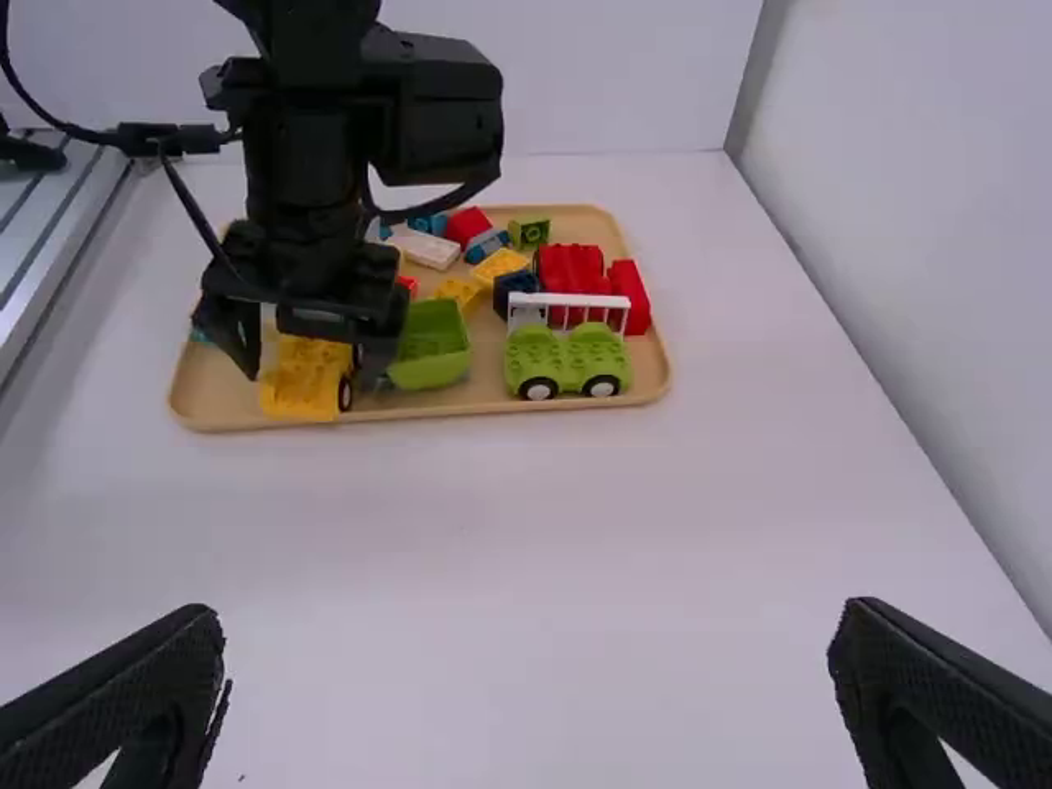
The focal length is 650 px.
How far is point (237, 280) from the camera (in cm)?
35.9
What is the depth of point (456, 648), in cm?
36.8
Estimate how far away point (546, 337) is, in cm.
50.2
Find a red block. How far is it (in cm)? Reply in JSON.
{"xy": [627, 280], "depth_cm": 54.4}
